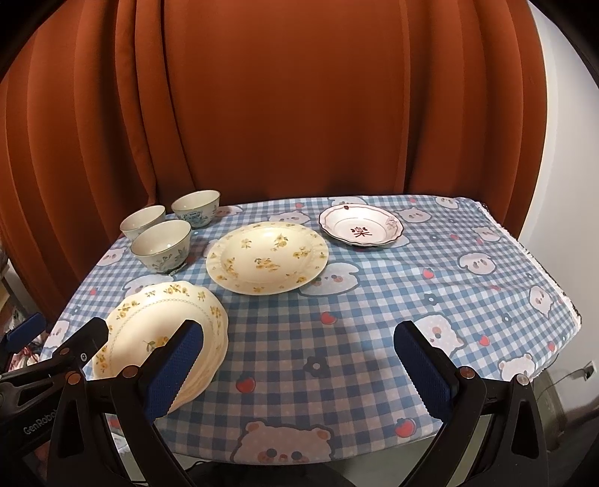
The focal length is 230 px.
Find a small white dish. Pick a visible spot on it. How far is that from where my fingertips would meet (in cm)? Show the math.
Where the fingertips would meet: at (299, 320), depth ≈ 12.9 cm
Small white dish: at (361, 225), depth ≈ 50.3 cm
Ahead = object depth - fingertip depth = 50.3 - 12.9 = 37.4 cm
Right of the fingertips ≈ 14.3 cm
Down from the fingertips ≈ -10.8 cm
Total distance = sqrt(ahead^2 + right^2 + down^2) = sqrt(37.4^2 + 14.3^2 + (-10.8)^2) = 41.5 cm
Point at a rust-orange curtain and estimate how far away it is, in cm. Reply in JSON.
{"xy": [281, 112], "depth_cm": 48.6}
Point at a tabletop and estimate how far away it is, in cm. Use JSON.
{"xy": [337, 300], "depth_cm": 33.6}
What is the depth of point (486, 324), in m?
0.266
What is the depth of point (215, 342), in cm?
25.5
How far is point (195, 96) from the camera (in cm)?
42.2
